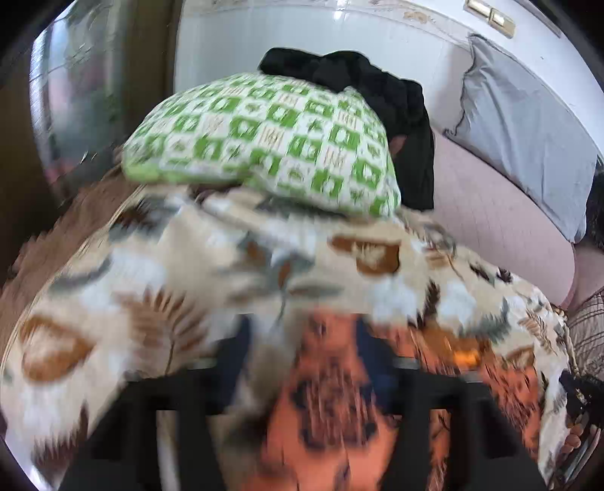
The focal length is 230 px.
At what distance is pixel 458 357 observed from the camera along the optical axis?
0.252 meters

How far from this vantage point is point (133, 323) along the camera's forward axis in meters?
0.211

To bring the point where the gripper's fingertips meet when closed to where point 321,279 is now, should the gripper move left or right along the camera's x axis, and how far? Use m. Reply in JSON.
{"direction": "right", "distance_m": 0.028}

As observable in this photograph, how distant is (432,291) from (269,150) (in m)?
0.329

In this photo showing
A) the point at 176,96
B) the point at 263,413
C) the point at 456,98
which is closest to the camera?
the point at 263,413

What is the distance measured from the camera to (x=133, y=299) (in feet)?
0.759

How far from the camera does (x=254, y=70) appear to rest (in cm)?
60.4

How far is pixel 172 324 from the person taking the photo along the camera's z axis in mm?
226

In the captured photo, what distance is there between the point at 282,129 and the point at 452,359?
1.328ft

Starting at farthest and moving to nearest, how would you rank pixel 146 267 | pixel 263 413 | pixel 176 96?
pixel 176 96
pixel 146 267
pixel 263 413

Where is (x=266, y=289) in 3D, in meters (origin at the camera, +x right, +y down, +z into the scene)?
(-0.042, 0.036, 0.280)

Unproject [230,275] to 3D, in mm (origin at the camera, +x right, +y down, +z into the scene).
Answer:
(-90, 21, 284)

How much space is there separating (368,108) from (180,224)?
1.311 ft

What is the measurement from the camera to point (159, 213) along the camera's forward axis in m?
0.331

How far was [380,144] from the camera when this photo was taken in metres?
0.316

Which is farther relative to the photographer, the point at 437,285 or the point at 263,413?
the point at 437,285

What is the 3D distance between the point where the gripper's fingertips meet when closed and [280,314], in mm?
136

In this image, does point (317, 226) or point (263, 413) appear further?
point (317, 226)

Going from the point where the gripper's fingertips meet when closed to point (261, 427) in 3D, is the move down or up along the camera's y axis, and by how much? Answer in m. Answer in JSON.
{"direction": "down", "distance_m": 0.125}

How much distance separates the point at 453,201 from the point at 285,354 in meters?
0.436

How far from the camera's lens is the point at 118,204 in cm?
32.4

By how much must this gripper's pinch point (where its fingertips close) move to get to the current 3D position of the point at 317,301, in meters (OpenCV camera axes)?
(0.021, 0.019, 0.159)

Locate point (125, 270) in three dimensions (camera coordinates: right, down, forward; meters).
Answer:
(-0.244, 0.015, 0.254)

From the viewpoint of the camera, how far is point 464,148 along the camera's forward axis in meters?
0.428

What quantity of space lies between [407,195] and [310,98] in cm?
25.6

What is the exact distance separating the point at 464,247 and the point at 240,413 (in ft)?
1.697
